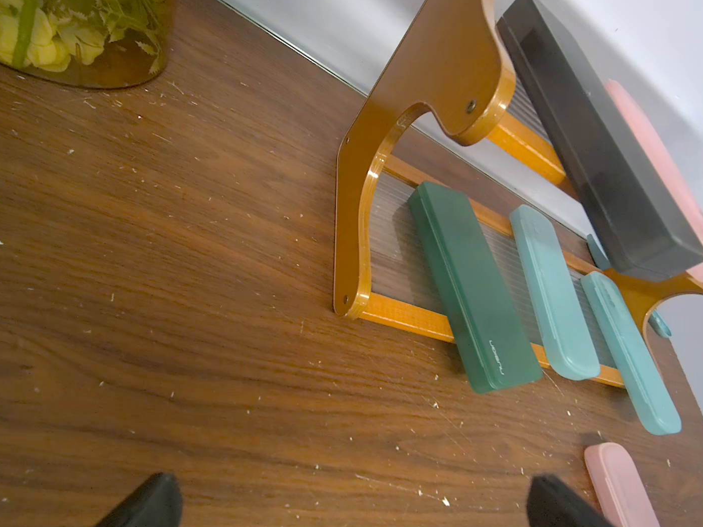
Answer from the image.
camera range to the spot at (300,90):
385 millimeters.
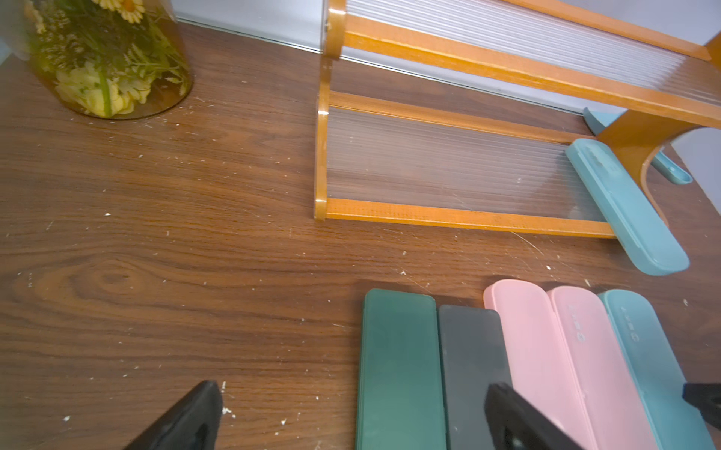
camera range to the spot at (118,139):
279 millimeters.
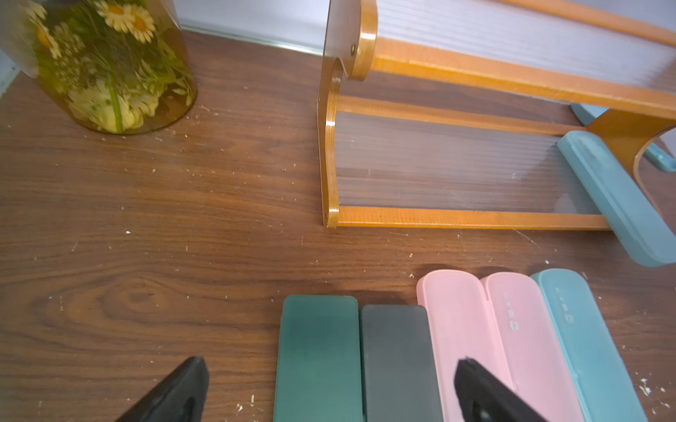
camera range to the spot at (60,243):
221 millimeters.
